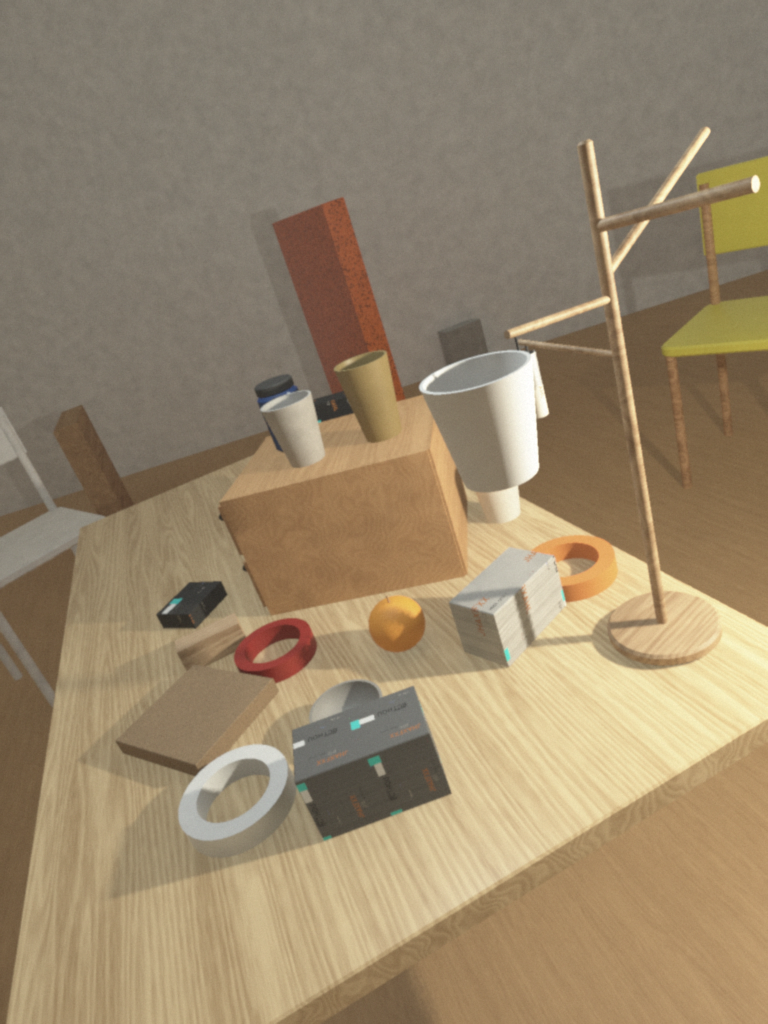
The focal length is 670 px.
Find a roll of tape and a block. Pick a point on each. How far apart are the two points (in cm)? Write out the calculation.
Roll of tape: at (588, 551), depth ≈ 85.2 cm
Block: at (210, 642), depth ≈ 90.5 cm
Difference in the image plane ≈ 50.7 cm
Depth difference = 90.5 − 85.2 = 5.3 cm
Straight-line distance = √(difference in the image plane² + depth difference²) = √(50.7² + 5.3²) = 51.0 cm
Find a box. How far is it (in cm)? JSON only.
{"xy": [197, 718], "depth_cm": 77.9}
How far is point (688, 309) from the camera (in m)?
3.795
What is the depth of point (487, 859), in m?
0.536
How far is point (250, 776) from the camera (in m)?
0.700
